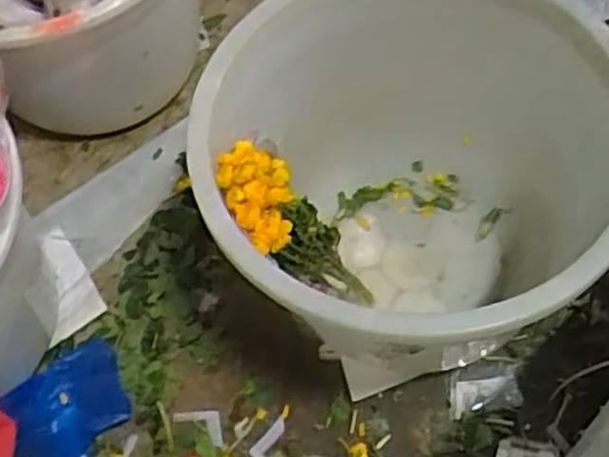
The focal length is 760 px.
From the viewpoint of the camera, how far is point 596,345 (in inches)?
48.85

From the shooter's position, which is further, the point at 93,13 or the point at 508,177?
the point at 508,177

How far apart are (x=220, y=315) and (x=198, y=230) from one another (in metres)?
0.17

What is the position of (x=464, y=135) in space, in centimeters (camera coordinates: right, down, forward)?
(28.3, -16.4, 133.6)

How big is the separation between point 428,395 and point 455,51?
560 millimetres

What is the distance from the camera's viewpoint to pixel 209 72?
1.25m

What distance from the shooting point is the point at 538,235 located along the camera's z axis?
4.442 ft

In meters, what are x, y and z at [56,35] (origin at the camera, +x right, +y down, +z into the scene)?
(-0.370, -0.289, 1.176)

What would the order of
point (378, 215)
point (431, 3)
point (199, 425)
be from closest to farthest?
1. point (431, 3)
2. point (199, 425)
3. point (378, 215)

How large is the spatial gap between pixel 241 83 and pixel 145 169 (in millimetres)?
297

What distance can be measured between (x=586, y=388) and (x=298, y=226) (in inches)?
21.47

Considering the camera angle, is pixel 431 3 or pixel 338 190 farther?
pixel 338 190

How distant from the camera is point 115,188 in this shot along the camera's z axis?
144.8 centimetres

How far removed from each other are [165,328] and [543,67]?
2.501 ft

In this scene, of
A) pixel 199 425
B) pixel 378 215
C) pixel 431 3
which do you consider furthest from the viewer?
pixel 378 215

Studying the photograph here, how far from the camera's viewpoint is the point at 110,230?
1.42 metres

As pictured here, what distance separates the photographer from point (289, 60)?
1.23 metres

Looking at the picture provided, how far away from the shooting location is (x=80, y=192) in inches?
56.90

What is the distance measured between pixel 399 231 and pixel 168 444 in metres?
0.54

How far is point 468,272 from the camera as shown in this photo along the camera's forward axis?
1.32m

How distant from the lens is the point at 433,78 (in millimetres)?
1257

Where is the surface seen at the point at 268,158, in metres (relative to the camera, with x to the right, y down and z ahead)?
(-0.045, -0.088, 0.973)

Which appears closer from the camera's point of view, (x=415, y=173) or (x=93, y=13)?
(x=93, y=13)
